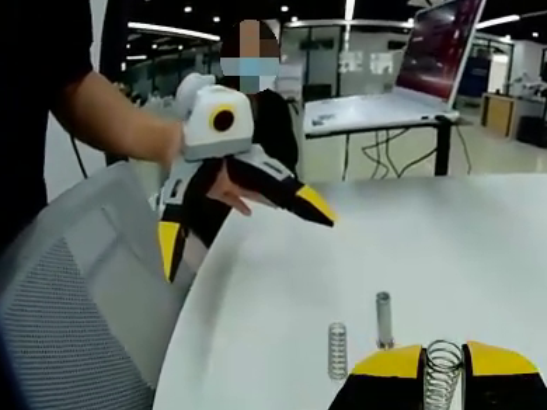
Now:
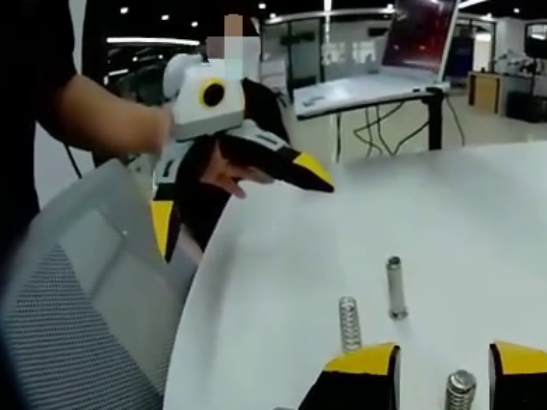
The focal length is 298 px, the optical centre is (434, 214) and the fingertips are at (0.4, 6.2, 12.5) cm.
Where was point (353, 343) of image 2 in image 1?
[338, 368]
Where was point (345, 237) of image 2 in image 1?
[343, 261]
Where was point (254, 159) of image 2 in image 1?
[259, 186]
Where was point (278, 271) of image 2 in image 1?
[276, 286]
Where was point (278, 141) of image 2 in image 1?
[283, 170]
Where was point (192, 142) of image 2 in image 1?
[201, 163]
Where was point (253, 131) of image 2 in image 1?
[260, 157]
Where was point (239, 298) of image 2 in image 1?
[236, 307]
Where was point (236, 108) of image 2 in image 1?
[244, 135]
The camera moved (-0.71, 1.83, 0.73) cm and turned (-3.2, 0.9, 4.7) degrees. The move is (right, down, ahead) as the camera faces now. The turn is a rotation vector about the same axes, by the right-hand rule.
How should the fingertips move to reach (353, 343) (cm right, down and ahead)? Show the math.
In image 1: (338, 368)
Lens distortion: too large to triangulate
Depth by eye ≈ 20.9 cm
Right of the camera ≈ -6.3 cm
Down from the camera ≈ 10.0 cm
From the fingertips = (right, down, depth) - fingertips = (-6.3, 10.0, 20.9) - (0.4, 6.2, 12.5) = (-6.7, 3.8, 8.4) cm
Would the fingertips close on that exact spot? no
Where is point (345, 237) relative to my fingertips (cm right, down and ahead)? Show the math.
In image 1: (343, 261)
Lens distortion: small
Corrected for the turn = (343, 261) rotated by (3.2, -0.9, -4.7) degrees = (342, 252)
Disparity in y = 252 - 237 = 15 px
Pixels from centre = 252 - 214 = 38 px
Depth = (focal length · move down - pixels from centre · move ahead) / disparity = (298 · 1.83 - 38 · 0.73) / 15 = (545.34 - 27.74) / 15 = 517.6 / 15 = 34.5 cm
Right of the camera ≈ -10.7 cm
Down from the camera ≈ 2.8 cm
From the fingertips = (right, down, depth) - fingertips = (-10.7, 2.8, 34.5) - (0.4, 6.2, 12.5) = (-11.1, -3.4, 22.0) cm
Would the fingertips close on that exact spot? no
